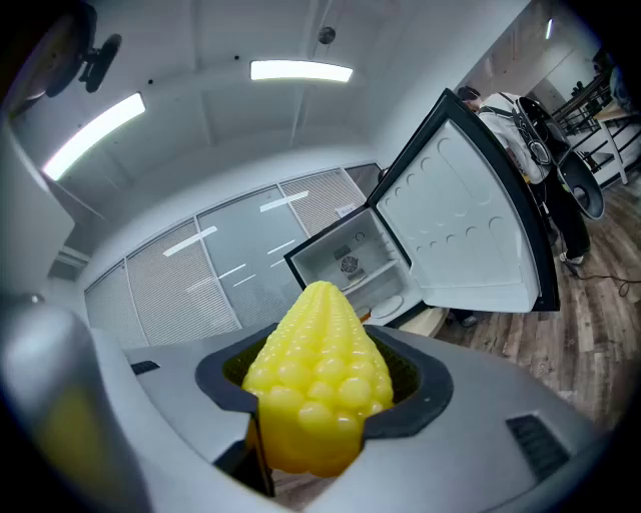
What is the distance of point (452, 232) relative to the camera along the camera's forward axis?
0.293m

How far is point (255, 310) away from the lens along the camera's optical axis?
1390 millimetres

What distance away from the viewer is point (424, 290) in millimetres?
425

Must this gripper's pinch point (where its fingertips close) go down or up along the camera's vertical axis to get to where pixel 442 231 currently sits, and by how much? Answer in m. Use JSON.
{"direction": "up", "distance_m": 0.106}

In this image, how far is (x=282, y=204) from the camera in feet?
6.045

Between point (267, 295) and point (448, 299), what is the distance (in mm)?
1472

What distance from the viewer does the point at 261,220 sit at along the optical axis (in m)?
1.700

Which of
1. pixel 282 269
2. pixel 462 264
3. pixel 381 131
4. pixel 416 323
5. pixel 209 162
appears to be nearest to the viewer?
pixel 462 264

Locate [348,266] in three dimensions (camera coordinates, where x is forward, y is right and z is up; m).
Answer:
(0.762, 0.134, -0.067)

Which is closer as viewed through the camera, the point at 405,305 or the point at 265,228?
the point at 405,305

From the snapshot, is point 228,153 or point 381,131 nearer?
point 228,153

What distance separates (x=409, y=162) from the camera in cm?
29.8

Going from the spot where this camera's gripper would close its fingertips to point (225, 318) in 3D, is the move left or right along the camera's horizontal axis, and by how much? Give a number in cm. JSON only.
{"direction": "left", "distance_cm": 94.8}

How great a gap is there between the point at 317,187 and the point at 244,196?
39.73 inches

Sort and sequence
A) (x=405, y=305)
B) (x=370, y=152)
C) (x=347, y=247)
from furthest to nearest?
(x=370, y=152), (x=347, y=247), (x=405, y=305)

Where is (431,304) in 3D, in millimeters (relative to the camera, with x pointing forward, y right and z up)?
(405, 346, -162)

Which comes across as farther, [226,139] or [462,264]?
[226,139]

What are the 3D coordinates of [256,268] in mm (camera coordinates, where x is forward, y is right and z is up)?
(1521, -686, -160)

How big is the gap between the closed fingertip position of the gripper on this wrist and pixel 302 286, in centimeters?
48.9

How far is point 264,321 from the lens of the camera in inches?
54.27

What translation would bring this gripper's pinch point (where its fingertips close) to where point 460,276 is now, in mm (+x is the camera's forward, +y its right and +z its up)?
(205, 369, -7)

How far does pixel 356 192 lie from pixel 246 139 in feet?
6.671

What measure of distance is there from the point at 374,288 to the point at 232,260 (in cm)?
142.9

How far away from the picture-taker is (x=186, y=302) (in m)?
1.224

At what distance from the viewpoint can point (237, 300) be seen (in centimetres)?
137.2

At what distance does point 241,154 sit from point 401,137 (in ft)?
8.708

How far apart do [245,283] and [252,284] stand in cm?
7.4
